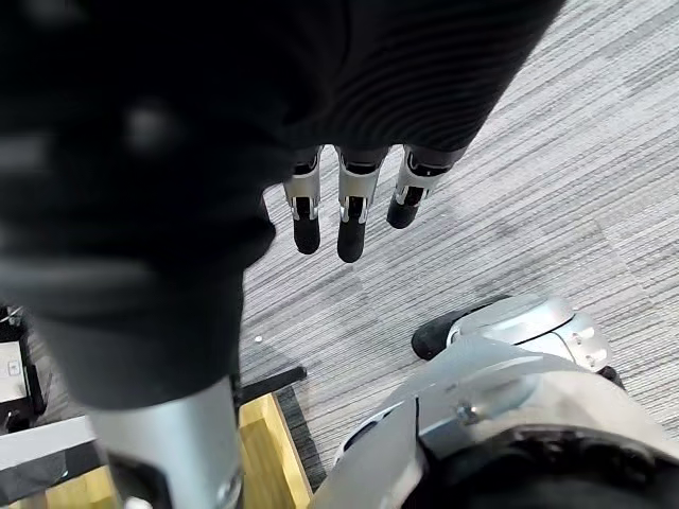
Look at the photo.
Q: From this vantage point, how far off is point x=536, y=427? Answer in a sentence.
A: Seen from the camera, point x=536, y=427 lies at a depth of 97 mm.
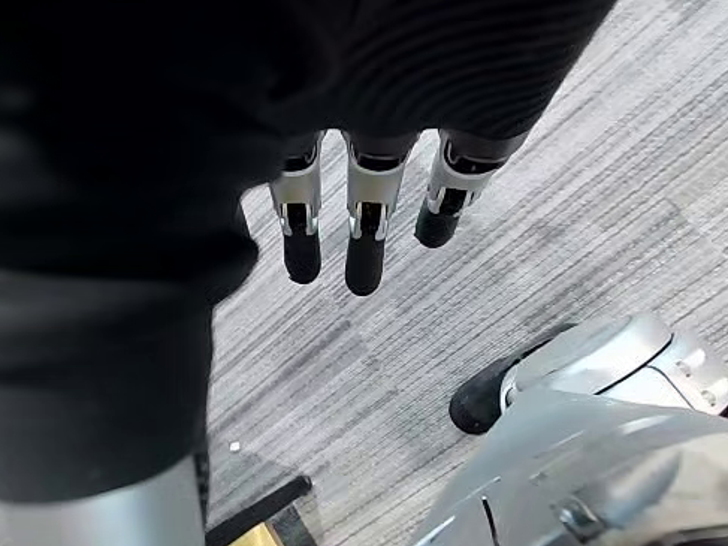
Q: From this vantage point, how far off is point x=227, y=157? Answer in a sentence.
A: Seen from the camera, point x=227, y=157 lies at a depth of 49 mm.
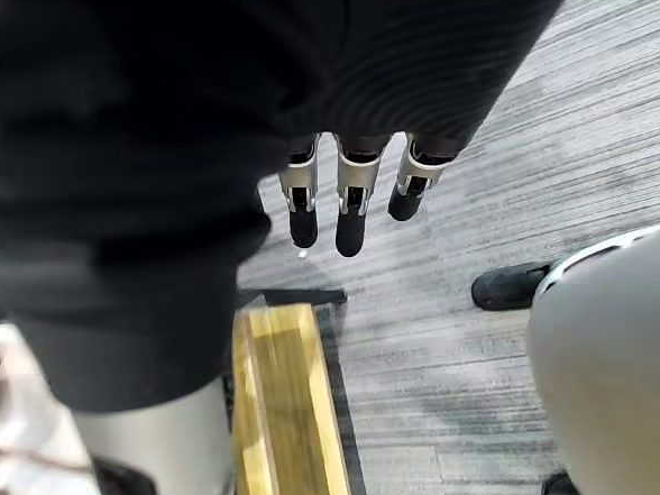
Q: From this vantage point, how far off is point x=639, y=396? Answer in a sentence.
A: Seen from the camera, point x=639, y=396 lies at a depth of 104 mm.
